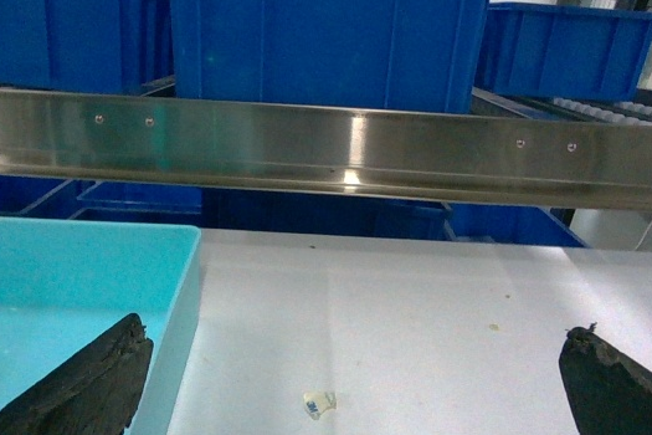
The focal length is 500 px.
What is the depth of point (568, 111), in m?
0.926
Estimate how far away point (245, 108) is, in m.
0.521
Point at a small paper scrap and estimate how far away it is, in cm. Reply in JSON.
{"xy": [321, 405], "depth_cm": 40.5}
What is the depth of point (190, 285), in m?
0.416
